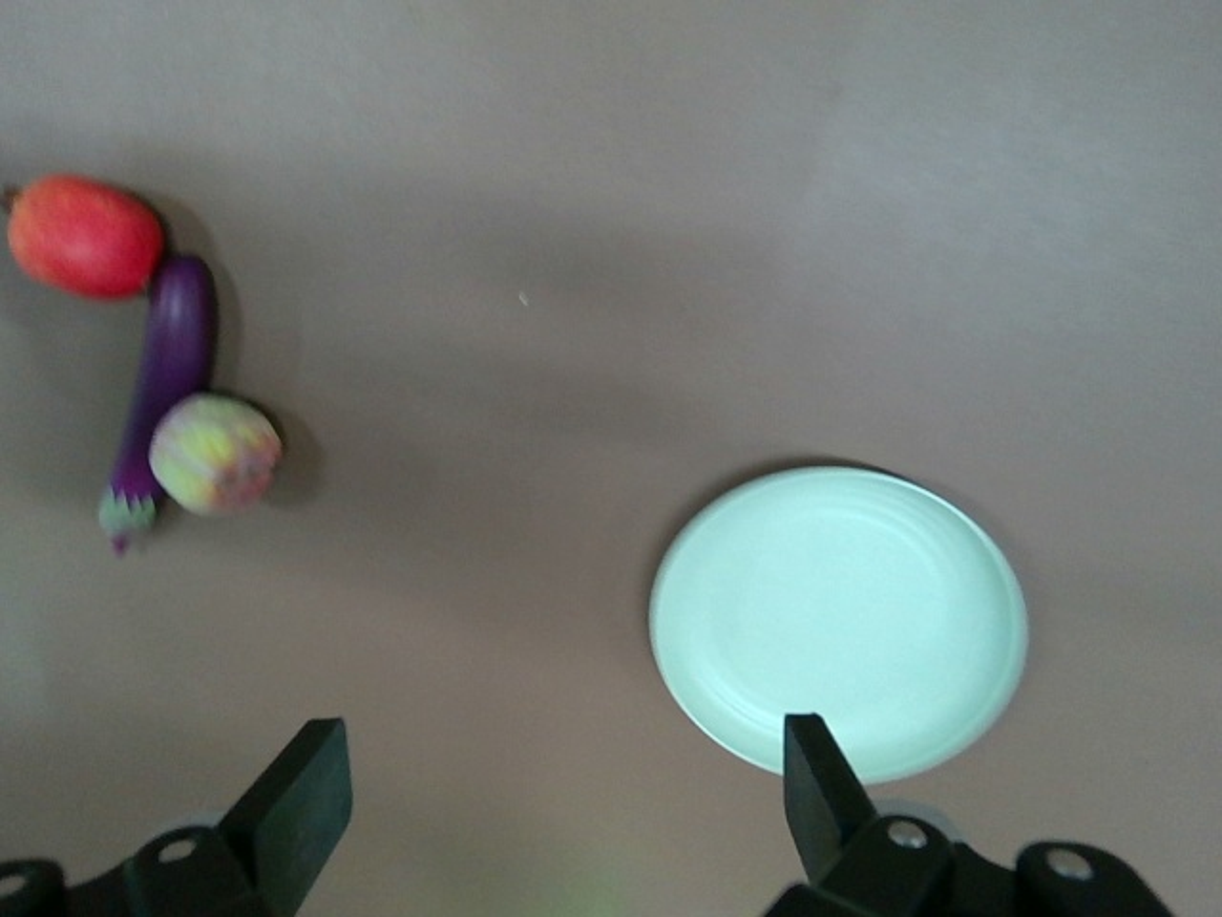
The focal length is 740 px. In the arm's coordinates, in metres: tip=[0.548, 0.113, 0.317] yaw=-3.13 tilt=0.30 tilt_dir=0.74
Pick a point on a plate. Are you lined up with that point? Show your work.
Plate: pixel (833, 593)
Spot straight below the gripper: (706, 403)
Gap right in the picture: about 0.086 m
Gap up in the picture: about -0.120 m
Picture right, in the arm's axes = (cos(yaw), sin(yaw)) = (cos(-3.13), sin(-3.13)) = (-1.000, -0.012)
Picture up, in the arm's axes = (-sin(yaw), cos(yaw)) = (0.012, -1.000)
Move = gap right * picture right + gap up * picture up = 0.086 * (-1.000, -0.012) + (-0.120) * (0.012, -1.000) = (-0.087, 0.119) m
Goal = tip + move = (0.548, 0.113) + (-0.087, 0.119) = (0.461, 0.232) m
Length of the move = sqrt((-0.087)^2 + 0.119^2) = 0.147 m
Lined up (within 0.02 m)? 0.147 >= 0.02, so no
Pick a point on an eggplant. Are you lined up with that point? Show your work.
Eggplant: pixel (180, 325)
Spot straight below the gripper: (706, 403)
Gap right in the picture: about -0.341 m
Gap up in the picture: about 0.047 m
Picture right, in the arm's axes = (cos(yaw), sin(yaw)) = (cos(-3.13), sin(-3.13)) = (-1.000, -0.012)
Picture up, in the arm's axes = (-sin(yaw), cos(yaw)) = (0.012, -1.000)
Move = gap right * picture right + gap up * picture up = -0.341 * (-1.000, -0.012) + 0.047 * (0.012, -1.000) = (0.342, -0.043) m
Goal = tip + move = (0.548, 0.113) + (0.342, -0.043) = (0.890, 0.070) m
Length of the move = sqrt(0.342^2 + (-0.043)^2) = 0.345 m
Lined up (within 0.02 m)? 0.345 >= 0.02, so no
